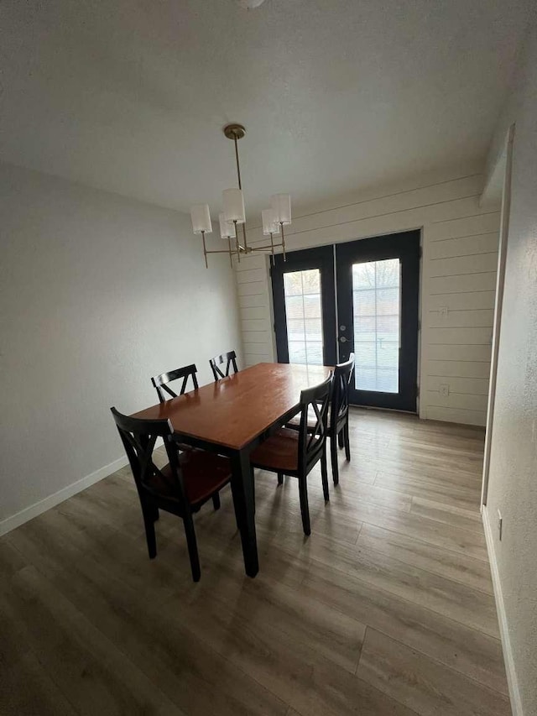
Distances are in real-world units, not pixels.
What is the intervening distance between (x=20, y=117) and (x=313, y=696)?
10.2 feet

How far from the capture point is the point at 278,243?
12.2ft

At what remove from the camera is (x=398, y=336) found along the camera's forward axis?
10.6 ft

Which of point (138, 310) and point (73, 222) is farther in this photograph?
point (138, 310)

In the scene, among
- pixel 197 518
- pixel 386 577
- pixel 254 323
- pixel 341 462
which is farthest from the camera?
pixel 254 323

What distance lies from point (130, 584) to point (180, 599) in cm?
33

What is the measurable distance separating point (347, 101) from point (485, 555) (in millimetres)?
2704

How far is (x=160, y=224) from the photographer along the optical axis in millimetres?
3061

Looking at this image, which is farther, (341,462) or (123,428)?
(341,462)

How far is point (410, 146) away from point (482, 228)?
1.06 metres

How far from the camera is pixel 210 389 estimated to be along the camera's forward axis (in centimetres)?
235

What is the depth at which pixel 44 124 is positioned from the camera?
1655 millimetres

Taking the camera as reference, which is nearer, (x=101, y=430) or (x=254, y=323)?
(x=101, y=430)

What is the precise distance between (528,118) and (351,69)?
0.85 metres

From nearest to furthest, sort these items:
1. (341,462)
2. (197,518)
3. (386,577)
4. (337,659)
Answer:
(337,659) → (386,577) → (197,518) → (341,462)

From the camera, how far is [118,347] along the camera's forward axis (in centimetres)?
272

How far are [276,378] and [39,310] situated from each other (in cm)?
195

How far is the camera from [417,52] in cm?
133

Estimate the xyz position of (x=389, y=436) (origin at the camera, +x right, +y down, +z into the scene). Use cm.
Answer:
(126, 81, 289)

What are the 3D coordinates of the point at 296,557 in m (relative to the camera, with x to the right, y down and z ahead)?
(0.16, 1.16, 1.62)

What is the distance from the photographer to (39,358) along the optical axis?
2.18 m

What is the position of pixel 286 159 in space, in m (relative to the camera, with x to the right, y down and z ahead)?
(0.15, -1.62, 2.28)

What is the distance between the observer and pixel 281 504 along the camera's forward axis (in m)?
2.07
